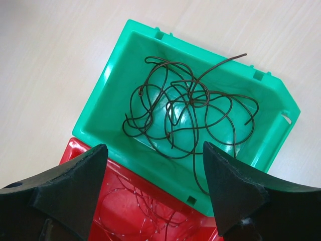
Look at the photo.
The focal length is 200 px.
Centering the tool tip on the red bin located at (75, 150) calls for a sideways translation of 75 mm left.
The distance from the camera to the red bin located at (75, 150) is 184 mm.
